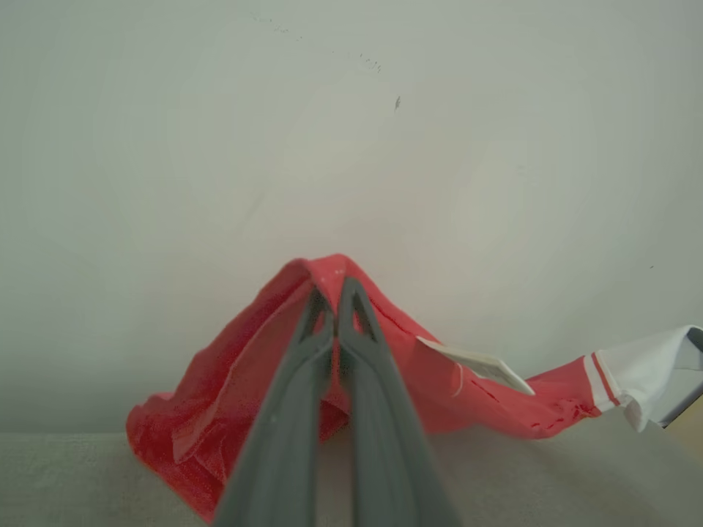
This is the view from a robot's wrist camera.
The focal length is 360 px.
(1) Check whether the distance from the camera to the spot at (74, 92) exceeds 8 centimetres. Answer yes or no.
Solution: yes
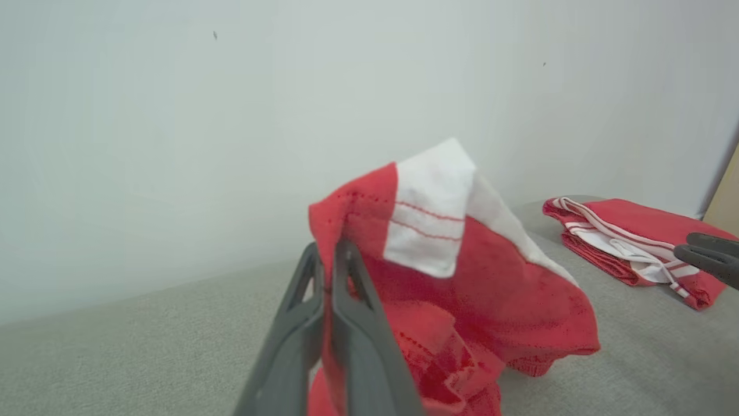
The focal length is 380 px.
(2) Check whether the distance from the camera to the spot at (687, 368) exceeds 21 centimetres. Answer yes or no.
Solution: yes
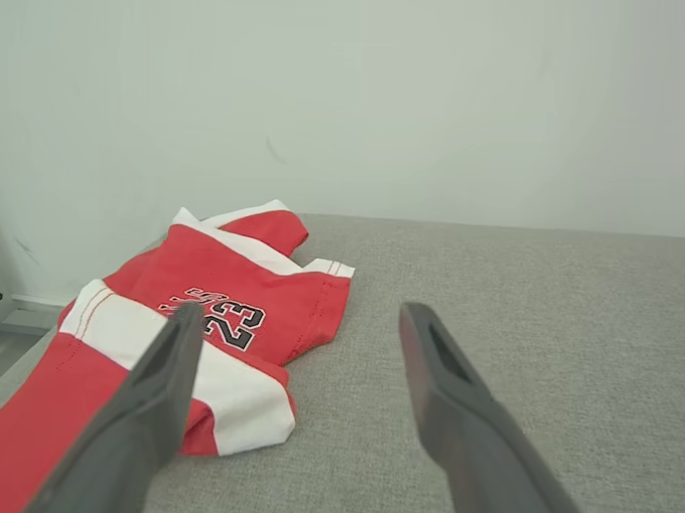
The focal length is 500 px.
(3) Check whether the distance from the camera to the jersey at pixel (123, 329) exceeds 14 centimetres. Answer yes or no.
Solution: yes
